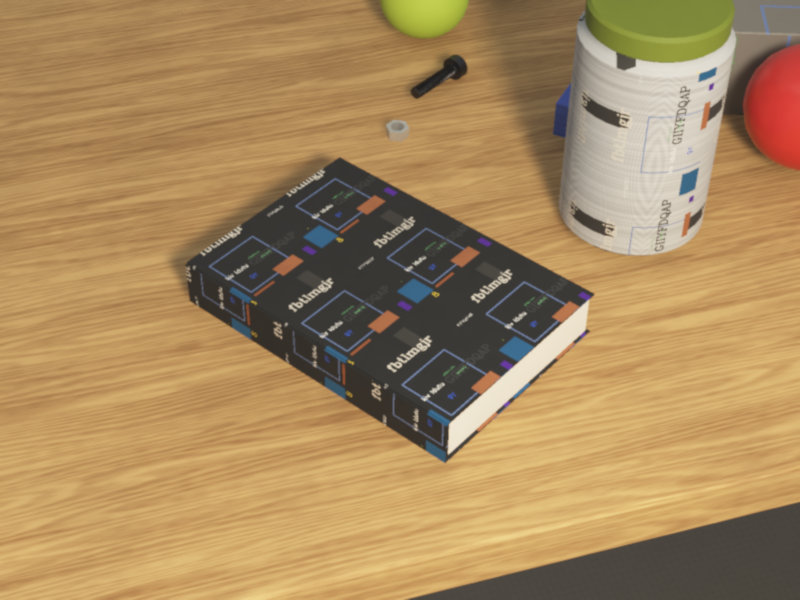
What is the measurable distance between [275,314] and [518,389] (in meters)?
0.13

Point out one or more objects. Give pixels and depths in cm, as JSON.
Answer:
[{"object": "nut", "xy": [397, 130], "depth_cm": 94.5}, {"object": "book", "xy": [391, 304], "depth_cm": 78.8}]

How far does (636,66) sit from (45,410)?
0.35m

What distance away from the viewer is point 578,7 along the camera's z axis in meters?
1.05

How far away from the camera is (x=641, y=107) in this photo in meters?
0.79

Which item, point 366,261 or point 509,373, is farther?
point 366,261

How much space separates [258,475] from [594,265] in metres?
0.24

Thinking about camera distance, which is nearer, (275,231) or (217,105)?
(275,231)

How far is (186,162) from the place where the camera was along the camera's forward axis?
3.019 ft

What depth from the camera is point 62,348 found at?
0.80 meters

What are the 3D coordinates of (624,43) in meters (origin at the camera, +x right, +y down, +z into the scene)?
(0.114, -0.130, 0.769)

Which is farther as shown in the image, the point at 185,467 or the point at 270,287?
the point at 270,287

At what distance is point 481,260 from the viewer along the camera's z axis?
2.670ft

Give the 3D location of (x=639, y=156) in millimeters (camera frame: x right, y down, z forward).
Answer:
(127, -76, 806)

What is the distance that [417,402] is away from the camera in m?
0.74

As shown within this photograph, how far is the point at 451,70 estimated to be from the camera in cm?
97.7

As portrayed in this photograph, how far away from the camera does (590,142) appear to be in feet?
2.68

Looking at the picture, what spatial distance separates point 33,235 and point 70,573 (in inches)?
9.67
